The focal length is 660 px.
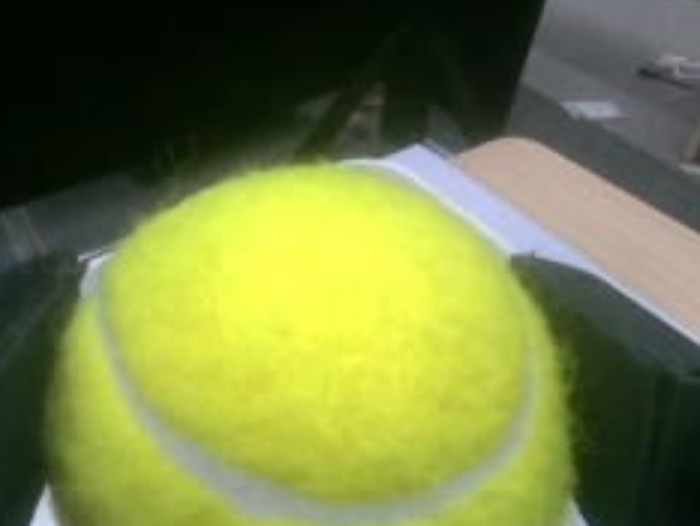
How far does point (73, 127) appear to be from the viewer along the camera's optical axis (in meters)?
1.139

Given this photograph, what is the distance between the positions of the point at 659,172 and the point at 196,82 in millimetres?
1089

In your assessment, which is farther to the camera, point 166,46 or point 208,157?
point 208,157

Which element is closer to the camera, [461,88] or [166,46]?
[166,46]

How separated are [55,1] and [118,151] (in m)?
0.335

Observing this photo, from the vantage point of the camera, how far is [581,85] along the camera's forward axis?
76.20 inches

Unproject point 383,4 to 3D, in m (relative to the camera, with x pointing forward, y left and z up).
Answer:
(1.384, -0.064, 0.540)

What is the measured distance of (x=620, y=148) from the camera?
1.717 m

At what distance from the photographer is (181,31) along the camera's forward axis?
45.06 inches

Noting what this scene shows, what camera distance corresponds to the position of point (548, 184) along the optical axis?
466 mm

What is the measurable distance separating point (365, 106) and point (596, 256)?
4.357ft

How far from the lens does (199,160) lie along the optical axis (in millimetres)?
1459

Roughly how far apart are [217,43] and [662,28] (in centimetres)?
160.9

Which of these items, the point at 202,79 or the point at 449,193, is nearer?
the point at 449,193

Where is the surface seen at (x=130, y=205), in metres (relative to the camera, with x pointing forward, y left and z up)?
(1.363, 0.477, 0.124)

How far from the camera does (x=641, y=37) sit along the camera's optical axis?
217.6 cm

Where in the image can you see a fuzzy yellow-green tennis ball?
(313, 386)

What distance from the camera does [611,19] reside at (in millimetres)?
2269
